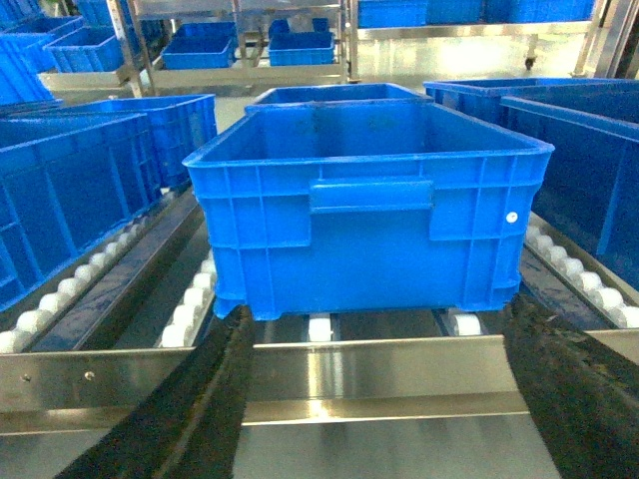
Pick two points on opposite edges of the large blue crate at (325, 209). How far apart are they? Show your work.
Real size ≈ 28.8 cm
Edge pixels: (206, 215), (531, 200)
Size in the image = √((531 - 206)² + (215 - 200)²) = 325 px
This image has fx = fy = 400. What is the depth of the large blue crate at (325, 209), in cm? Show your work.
Distance from the camera = focal length × real size / size in the image = 400 × 28.8 / 325 = 35.4 cm
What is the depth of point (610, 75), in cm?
100.3
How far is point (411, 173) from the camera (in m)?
0.333
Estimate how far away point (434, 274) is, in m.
0.385
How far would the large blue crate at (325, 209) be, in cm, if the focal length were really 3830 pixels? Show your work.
Distance from the camera = focal length × real size / size in the image = 3830 × 28.8 / 325 = 339.4 cm
